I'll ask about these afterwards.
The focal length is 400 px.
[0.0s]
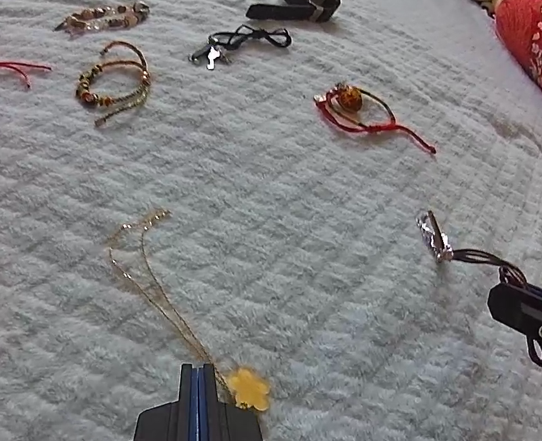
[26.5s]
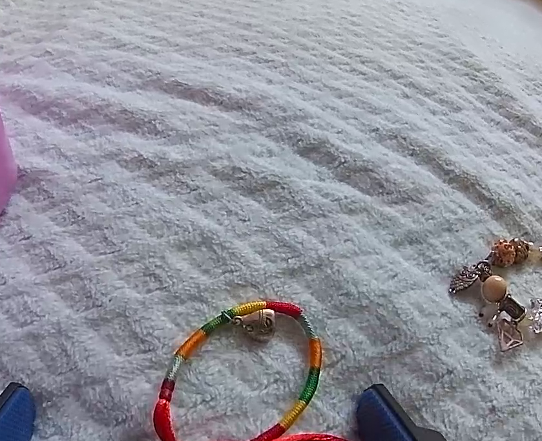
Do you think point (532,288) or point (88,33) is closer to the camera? Point (532,288)
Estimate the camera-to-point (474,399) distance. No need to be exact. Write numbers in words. Eleven centimetres
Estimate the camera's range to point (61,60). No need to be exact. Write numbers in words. Twenty-one centimetres
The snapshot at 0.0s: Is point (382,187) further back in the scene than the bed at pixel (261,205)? Yes
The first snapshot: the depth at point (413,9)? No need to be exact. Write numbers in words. Fifty-eight centimetres
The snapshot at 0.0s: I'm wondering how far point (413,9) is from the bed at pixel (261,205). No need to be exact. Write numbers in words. Fifty-eight centimetres
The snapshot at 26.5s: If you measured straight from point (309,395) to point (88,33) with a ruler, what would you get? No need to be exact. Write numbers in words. Twenty-seven centimetres
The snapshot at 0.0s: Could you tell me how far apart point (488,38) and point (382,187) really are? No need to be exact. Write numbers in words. Sixty-nine centimetres
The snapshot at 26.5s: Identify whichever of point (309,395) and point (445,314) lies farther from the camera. Point (445,314)
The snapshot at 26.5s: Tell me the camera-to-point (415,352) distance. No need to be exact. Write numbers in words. Eleven centimetres
